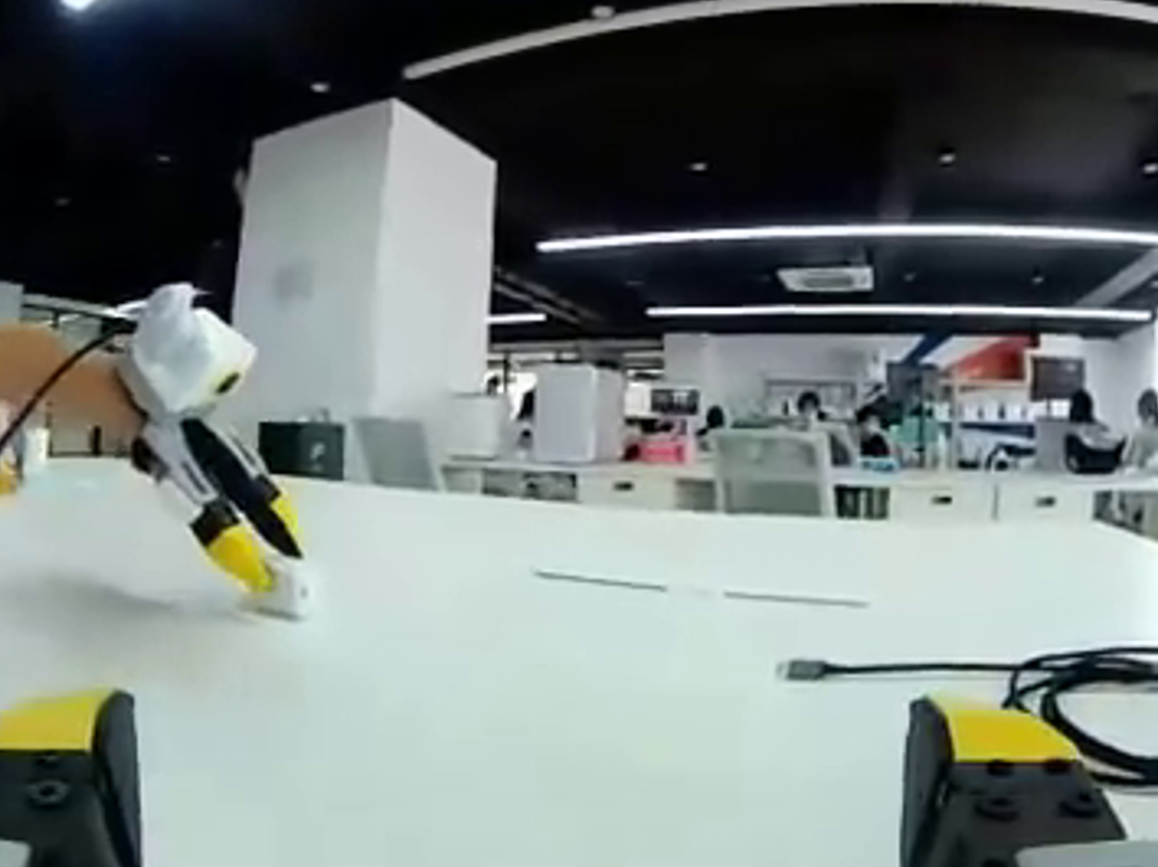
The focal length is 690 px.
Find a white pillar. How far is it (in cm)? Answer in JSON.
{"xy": [368, 207], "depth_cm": 323.1}
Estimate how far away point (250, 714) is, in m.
0.276
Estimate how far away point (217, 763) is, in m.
0.224
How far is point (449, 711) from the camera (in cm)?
30.3
